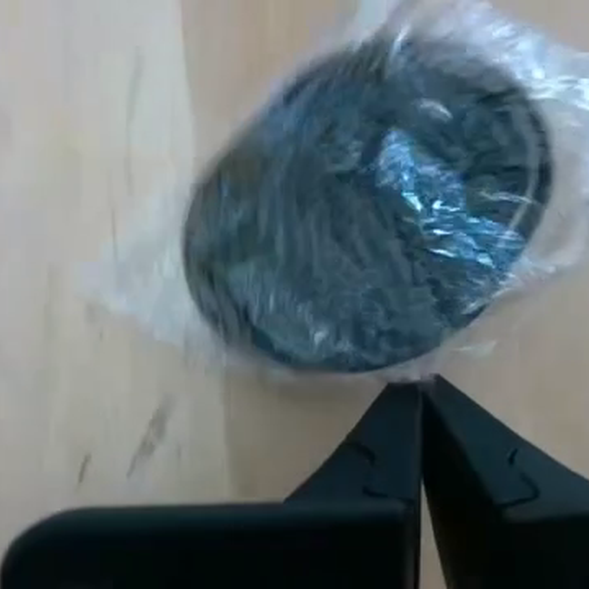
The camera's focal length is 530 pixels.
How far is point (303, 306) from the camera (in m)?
0.120
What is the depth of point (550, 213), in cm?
14.2
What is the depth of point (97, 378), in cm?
11.1
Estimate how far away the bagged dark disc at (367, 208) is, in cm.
13.2
